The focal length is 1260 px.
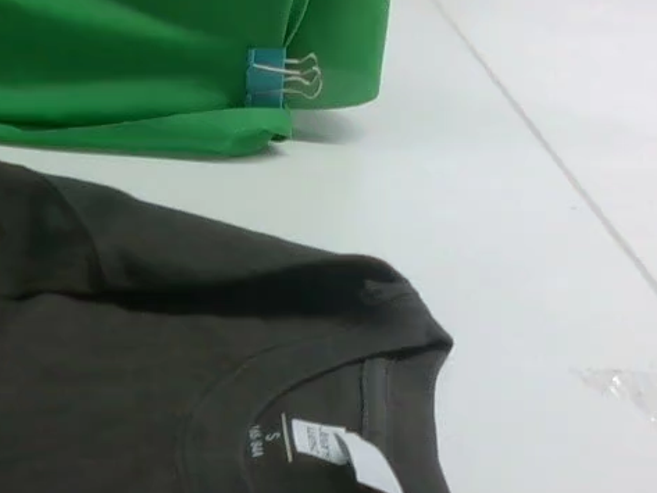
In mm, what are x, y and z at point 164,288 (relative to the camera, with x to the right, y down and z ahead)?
(-68, 17, 521)

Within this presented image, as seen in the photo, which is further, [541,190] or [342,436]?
[541,190]

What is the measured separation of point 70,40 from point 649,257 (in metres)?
0.319

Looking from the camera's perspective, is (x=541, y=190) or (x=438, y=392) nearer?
(x=438, y=392)

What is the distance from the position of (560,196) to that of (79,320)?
328 mm

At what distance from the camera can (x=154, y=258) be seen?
522mm

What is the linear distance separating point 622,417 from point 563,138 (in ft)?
1.081

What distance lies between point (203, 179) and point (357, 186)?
0.086m

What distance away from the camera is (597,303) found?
2.014 ft

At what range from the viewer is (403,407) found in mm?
490

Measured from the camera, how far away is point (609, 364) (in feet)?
1.838

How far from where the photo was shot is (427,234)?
65.0 cm

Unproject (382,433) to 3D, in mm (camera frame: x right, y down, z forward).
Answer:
(20, 70, 471)

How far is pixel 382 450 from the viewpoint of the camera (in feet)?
1.517

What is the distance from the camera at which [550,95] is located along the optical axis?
0.897 meters

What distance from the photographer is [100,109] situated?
0.676 meters

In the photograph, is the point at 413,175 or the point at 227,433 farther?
the point at 413,175

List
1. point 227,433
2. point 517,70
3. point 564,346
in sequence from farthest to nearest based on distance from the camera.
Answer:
1. point 517,70
2. point 564,346
3. point 227,433

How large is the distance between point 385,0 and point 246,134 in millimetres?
112

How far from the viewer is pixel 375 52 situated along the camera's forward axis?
0.734 m

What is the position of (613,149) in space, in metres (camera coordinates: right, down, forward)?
(0.171, -0.058, 0.815)

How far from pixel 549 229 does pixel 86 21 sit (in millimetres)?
265

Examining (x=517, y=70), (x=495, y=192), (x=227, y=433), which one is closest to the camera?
(x=227, y=433)
